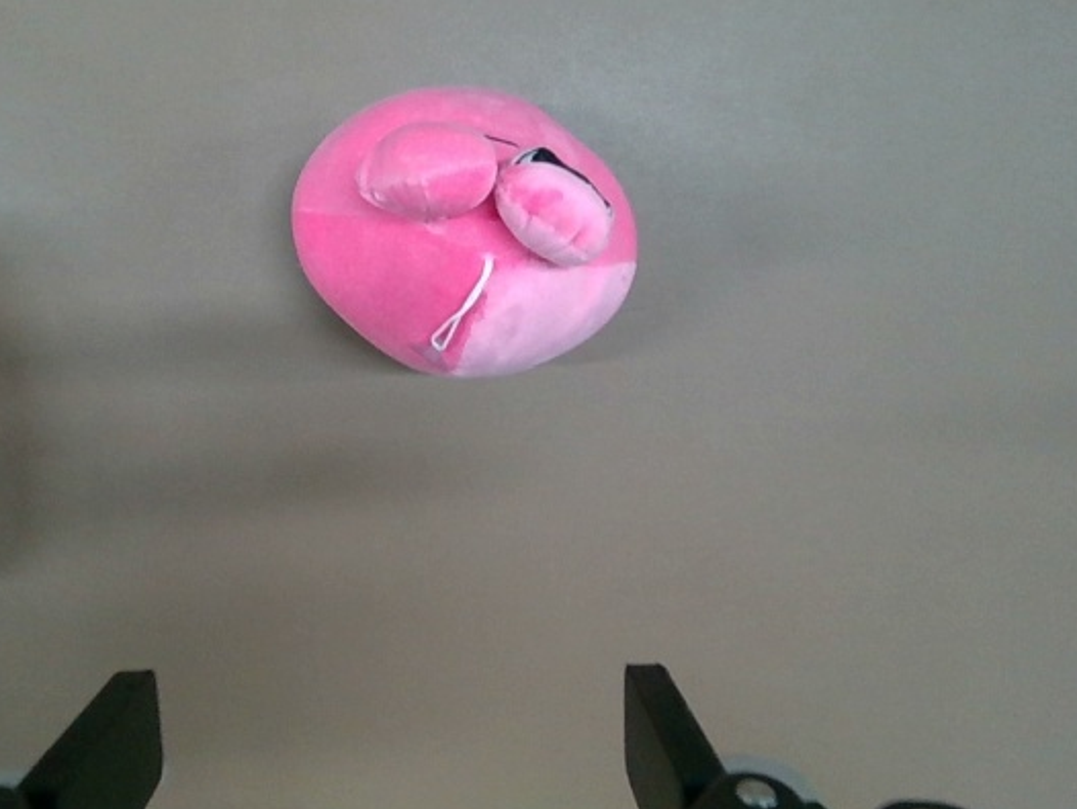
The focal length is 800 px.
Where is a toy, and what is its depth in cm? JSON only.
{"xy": [461, 236], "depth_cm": 35.3}
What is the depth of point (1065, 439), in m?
0.529
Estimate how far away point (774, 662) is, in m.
0.569
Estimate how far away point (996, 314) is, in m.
0.510
